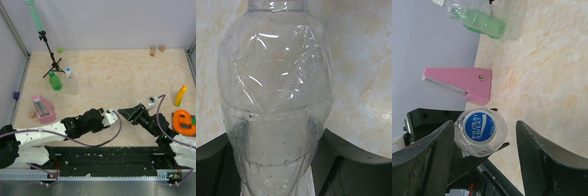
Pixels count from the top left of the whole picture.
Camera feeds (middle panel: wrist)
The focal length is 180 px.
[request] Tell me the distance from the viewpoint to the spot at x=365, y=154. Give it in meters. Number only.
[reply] 0.080
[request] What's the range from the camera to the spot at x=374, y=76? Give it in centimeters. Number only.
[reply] 19.6
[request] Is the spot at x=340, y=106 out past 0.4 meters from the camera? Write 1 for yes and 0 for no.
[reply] 0
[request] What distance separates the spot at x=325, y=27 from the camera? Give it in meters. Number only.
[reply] 0.206
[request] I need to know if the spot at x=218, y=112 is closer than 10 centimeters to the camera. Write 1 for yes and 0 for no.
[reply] 0
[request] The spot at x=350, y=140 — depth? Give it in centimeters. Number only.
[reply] 20.9
